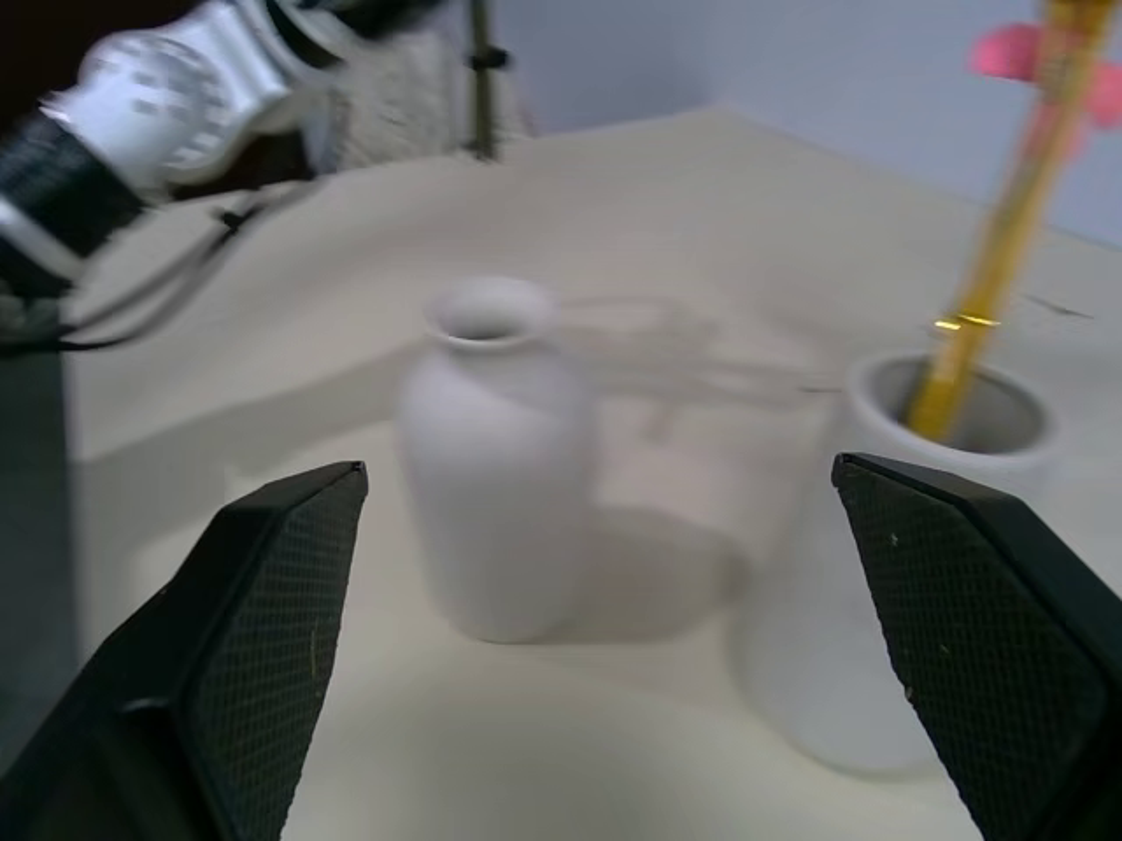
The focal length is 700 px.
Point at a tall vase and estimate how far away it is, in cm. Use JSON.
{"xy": [497, 419], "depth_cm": 22.8}
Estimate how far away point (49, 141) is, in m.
0.274
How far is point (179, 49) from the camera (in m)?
0.282
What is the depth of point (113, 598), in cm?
30.2
